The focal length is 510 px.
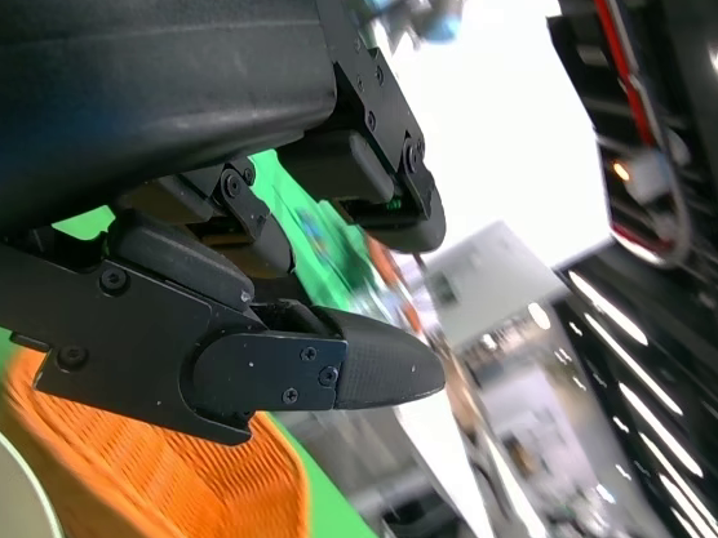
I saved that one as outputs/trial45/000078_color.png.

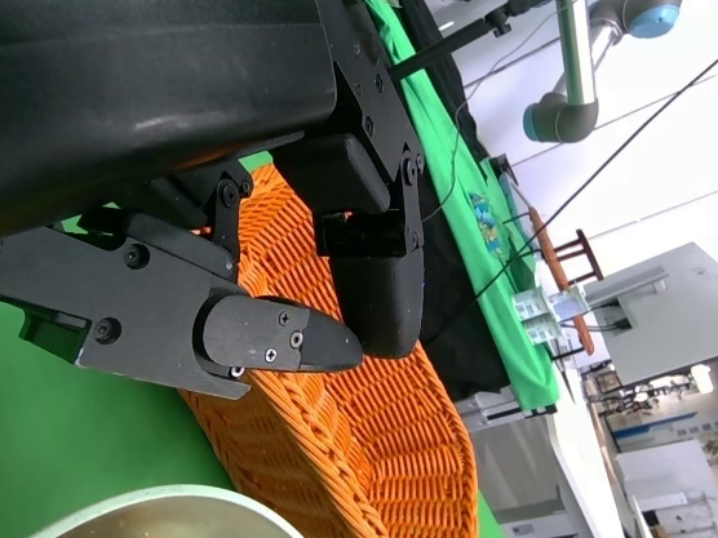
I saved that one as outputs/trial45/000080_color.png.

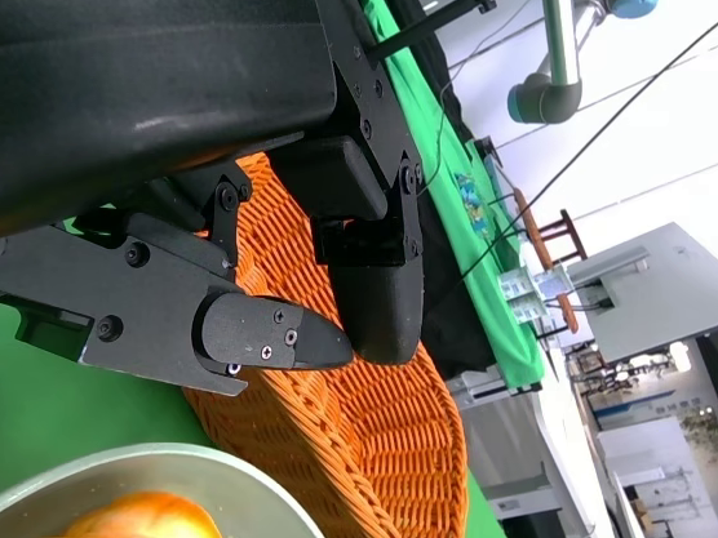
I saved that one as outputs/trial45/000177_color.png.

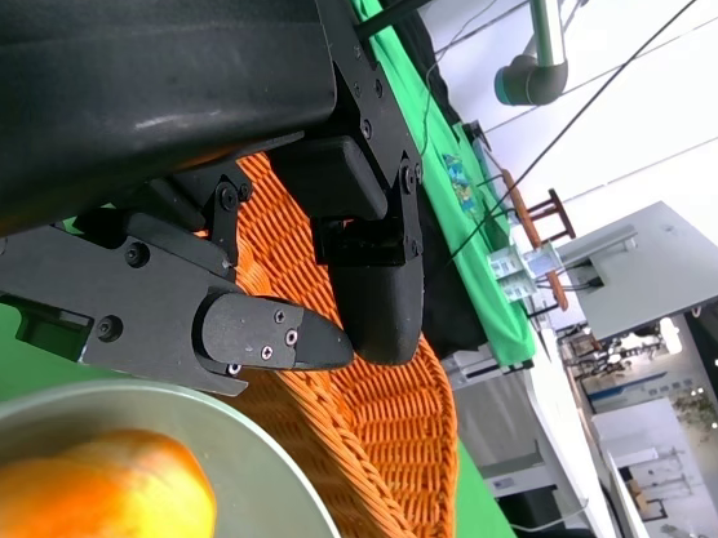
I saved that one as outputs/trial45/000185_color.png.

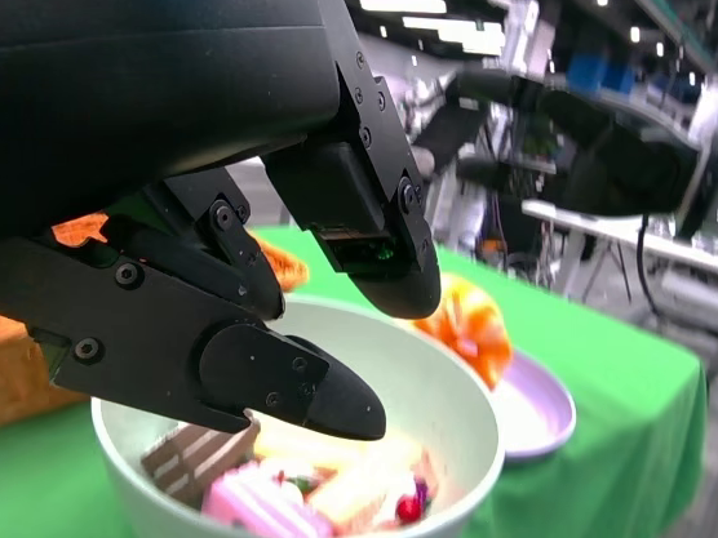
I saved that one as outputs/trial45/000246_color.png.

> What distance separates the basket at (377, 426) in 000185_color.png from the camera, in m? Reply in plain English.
0.41 meters or so.
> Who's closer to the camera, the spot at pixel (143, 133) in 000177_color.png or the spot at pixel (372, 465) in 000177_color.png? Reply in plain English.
The spot at pixel (143, 133) in 000177_color.png is the nearer one.
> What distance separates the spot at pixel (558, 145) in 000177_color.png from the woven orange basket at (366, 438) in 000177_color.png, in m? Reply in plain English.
Roughly 1.78 meters.
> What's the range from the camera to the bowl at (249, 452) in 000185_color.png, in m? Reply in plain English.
Depth: 0.19 meters.
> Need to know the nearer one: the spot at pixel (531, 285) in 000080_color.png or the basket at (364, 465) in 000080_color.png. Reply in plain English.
The basket at (364, 465) in 000080_color.png is nearer the lens.
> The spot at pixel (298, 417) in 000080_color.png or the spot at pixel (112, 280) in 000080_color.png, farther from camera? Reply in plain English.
The spot at pixel (298, 417) in 000080_color.png is further away.
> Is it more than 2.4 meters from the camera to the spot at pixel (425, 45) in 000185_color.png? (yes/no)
No
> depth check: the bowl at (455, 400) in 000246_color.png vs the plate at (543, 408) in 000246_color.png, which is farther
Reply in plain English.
I'd go with the plate.
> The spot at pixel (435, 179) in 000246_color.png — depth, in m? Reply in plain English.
Around 2.12 meters.
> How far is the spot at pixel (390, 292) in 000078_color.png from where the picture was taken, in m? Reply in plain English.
It's roughly 1.07 meters from the lens.
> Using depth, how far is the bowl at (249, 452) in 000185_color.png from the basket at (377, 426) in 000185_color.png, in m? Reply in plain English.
Around 0.24 meters.
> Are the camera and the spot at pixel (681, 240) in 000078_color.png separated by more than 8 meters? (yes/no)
No
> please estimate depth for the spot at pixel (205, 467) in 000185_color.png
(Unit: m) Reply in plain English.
Close to 0.19 meters.
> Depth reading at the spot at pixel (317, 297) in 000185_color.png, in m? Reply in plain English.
Approximately 0.40 meters.
